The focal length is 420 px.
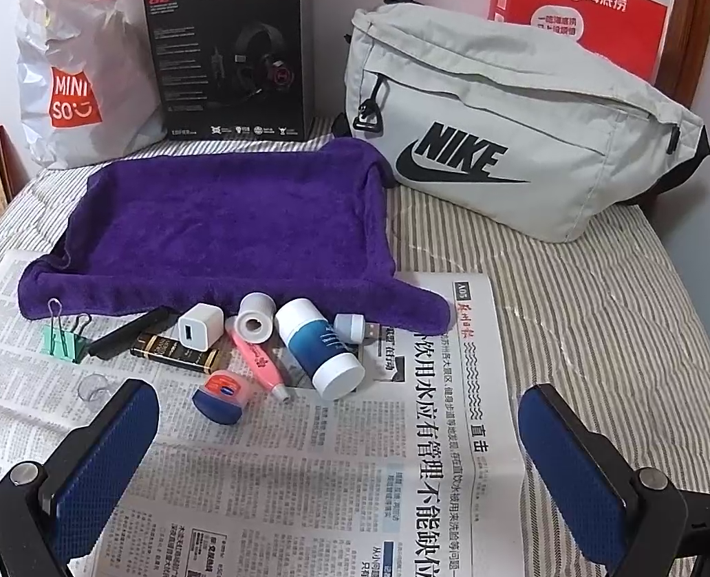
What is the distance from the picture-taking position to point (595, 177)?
1.161 feet

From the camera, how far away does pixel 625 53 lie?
404mm

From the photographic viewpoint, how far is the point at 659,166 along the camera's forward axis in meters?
0.362

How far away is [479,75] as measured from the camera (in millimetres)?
379

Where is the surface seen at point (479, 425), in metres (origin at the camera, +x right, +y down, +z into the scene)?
(0.090, 0.099, 0.284)

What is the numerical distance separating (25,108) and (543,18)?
719mm

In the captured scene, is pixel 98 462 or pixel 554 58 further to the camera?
pixel 554 58

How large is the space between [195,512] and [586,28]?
0.624 m

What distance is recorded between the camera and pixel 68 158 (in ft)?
1.633

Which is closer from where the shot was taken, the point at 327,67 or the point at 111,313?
the point at 111,313

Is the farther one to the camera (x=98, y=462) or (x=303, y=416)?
(x=303, y=416)

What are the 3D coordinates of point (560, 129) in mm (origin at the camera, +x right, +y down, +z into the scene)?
(199, -150, 353)

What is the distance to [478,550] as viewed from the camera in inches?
8.81

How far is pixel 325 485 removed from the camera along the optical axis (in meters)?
0.250

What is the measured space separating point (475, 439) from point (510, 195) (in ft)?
0.823

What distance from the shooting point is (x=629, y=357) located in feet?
1.065

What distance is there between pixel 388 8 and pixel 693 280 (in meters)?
0.591

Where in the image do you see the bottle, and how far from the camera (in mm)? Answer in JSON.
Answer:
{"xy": [321, 346], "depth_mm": 293}
